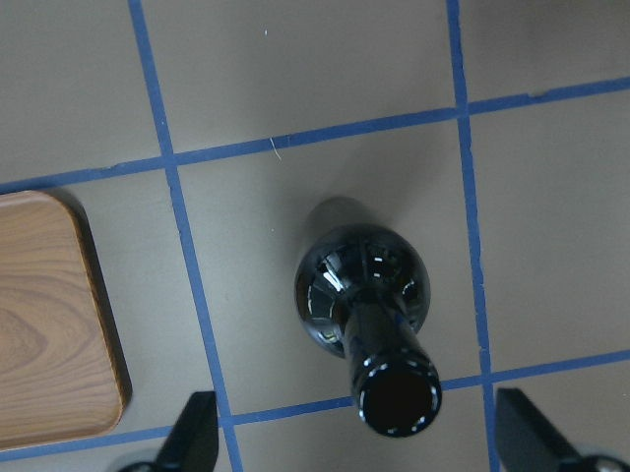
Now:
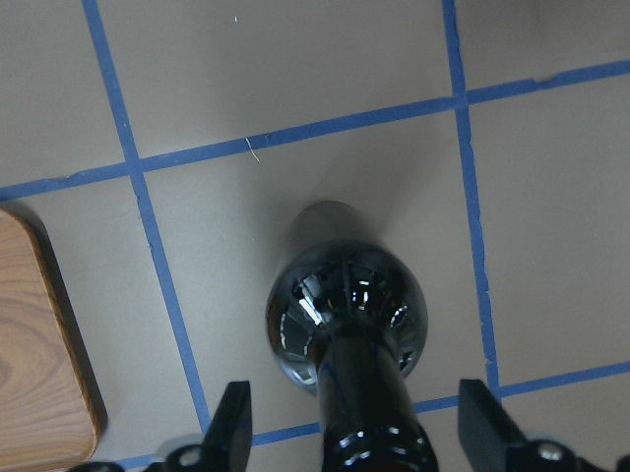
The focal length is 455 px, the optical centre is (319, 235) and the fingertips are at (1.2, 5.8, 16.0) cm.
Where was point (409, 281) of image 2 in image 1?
[416, 261]
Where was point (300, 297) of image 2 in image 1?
[324, 271]
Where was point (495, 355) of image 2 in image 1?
[488, 343]
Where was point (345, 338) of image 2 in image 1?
[364, 298]
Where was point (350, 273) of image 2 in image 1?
[367, 251]
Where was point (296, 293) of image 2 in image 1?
[321, 268]
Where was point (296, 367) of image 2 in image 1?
[321, 329]
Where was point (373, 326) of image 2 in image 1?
[387, 290]
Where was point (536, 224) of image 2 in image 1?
[528, 224]
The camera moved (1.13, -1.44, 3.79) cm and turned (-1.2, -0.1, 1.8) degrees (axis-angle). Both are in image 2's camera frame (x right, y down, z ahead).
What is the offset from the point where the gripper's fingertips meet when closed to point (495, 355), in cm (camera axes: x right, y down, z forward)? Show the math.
In image 1: (488, 343)
Lens distortion: small
Corrected for the turn = (488, 343) rotated by (1.2, 0.1, -1.8) degrees = (491, 328)
Shift in y = 328 − 355 = -27 px
Pixels from centre = 328 − 235 = 93 px
Depth = (focal length × move down − pixels from centre × move ahead) ÷ shift = (455 × (-1.44) − 93 × 3.79) ÷ (-27) = (-655.2 − 352.47) ÷ (-27) = -1007.67 ÷ (-27) = 37.3 cm
Right of the camera = (x − centre x) × depth ÷ focal length = (495 − 319) × 37.3 ÷ 455 = 14.4 cm
Down from the camera = (y − centre y) × depth ÷ focal length = (355 − 235) × 37.3 ÷ 455 = 9.8 cm
Offset = (right, down, depth) − fingertips = (14.4, 9.8, 37.3) − (1.2, 5.8, 16.0) = (13.2, 4.0, 21.3) cm
If I closed now, would that point be between the fingertips? no
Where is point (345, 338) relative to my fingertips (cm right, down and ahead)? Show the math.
In image 1: (364, 298)
Lens distortion: small
Corrected for the turn = (364, 298) rotated by (1.2, 0.1, -1.8) degrees = (366, 287)
Shift in y = 287 − 338 = -51 px
Pixels from centre = 287 − 235 = 52 px
Depth = (focal length × move down − pixels from centre × move ahead) ÷ shift = (455 × (-1.44) − 52 × 3.79) ÷ (-51) = (-655.2 − 197.08) ÷ (-51) = -852.28 ÷ (-51) = 16.7 cm
Right of the camera = (x − centre x) × depth ÷ focal length = (345 − 319) × 16.7 ÷ 455 = 1.0 cm
Down from the camera = (y − centre y) × depth ÷ focal length = (338 − 235) × 16.7 ÷ 455 = 3.8 cm
Offset = (right, down, depth) − fingertips = (1.0, 3.8, 16.7) − (1.2, 5.8, 16.0) = (-0.2, -2.0, 0.7) cm
If I closed now, would that point be between the fingertips? no
